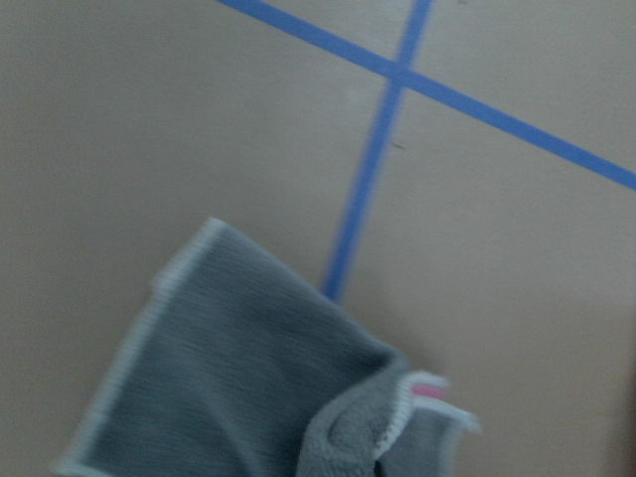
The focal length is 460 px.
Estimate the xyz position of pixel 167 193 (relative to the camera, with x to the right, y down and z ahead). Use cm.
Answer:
(-7.2, -2.1, 21.9)

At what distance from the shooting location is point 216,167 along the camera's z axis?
0.737 feet

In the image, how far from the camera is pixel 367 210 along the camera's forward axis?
0.780 feet

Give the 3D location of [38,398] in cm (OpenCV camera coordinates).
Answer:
(-12.3, 7.1, 20.1)

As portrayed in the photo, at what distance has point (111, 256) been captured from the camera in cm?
21.2

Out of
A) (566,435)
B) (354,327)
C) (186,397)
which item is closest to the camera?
(186,397)

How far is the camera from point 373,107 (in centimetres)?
24.3

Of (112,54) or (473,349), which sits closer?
(112,54)

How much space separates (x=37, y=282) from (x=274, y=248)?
107 mm

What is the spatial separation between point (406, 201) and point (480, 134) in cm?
5.8

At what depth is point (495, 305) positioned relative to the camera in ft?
0.81

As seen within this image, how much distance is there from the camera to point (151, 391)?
0.670ft

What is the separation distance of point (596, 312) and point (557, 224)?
5.4cm

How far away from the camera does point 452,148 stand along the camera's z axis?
0.25 metres

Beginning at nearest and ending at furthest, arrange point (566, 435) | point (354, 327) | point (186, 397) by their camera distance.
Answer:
point (186, 397), point (354, 327), point (566, 435)

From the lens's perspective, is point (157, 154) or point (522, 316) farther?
point (522, 316)

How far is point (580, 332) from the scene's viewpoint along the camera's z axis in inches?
10.04

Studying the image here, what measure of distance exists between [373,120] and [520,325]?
136 mm

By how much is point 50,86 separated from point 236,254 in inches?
4.56

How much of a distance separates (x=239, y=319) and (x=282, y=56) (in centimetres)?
13.5

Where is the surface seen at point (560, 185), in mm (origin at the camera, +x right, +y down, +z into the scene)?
(137, -29, 261)

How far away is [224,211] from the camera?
0.22 metres

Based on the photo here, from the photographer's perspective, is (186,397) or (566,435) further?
(566,435)
